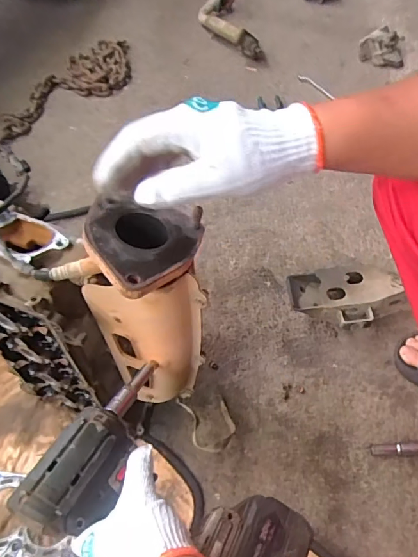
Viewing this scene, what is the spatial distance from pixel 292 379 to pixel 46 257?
1.458ft

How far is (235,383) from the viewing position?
28.62 inches

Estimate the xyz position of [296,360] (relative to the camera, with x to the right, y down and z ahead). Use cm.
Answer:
(16.0, 15.0, 74.1)

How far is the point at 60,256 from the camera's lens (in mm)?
498

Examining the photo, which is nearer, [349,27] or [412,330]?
[412,330]

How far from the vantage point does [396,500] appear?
1.913 feet

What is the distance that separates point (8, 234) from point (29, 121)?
0.895m

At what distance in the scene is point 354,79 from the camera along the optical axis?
1.217m

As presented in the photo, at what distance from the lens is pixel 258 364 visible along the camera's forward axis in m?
0.743

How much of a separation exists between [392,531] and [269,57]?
138.7cm

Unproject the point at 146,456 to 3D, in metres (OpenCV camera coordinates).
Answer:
(-0.062, 0.183, 0.427)

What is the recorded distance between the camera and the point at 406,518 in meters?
0.568

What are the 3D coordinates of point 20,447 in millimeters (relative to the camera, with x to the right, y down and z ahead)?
(-301, 275, 700)

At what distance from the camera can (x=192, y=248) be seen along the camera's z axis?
0.426 meters

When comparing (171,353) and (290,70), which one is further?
(290,70)

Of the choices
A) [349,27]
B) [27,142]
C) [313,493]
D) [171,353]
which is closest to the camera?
[171,353]

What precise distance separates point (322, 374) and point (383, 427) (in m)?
0.132

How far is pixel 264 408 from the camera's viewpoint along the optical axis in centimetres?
69.6

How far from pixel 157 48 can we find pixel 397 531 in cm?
145.6

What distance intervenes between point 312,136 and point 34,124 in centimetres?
116.0

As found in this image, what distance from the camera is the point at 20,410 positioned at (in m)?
0.733

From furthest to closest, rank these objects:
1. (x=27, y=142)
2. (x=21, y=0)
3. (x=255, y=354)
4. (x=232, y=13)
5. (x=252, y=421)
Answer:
(x=21, y=0), (x=232, y=13), (x=27, y=142), (x=255, y=354), (x=252, y=421)

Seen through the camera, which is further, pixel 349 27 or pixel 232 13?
pixel 232 13
